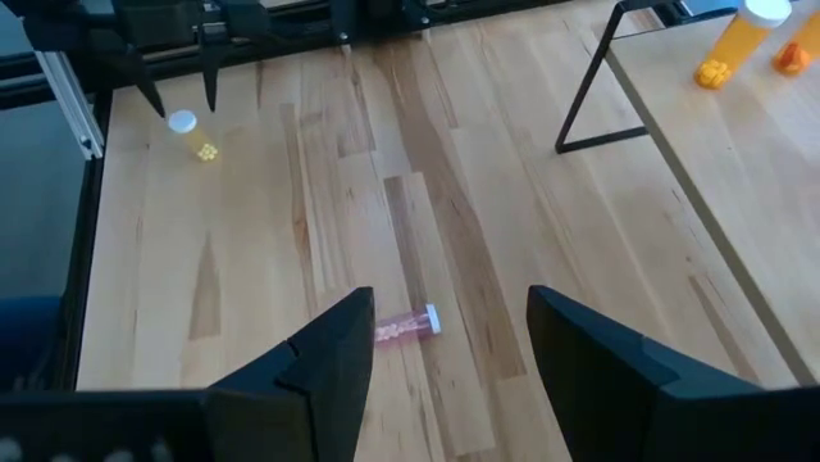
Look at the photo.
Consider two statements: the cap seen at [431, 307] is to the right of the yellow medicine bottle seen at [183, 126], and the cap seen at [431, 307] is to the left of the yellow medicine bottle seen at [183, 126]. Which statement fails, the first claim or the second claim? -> the second claim
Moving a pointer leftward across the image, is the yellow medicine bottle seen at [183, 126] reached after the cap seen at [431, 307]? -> yes
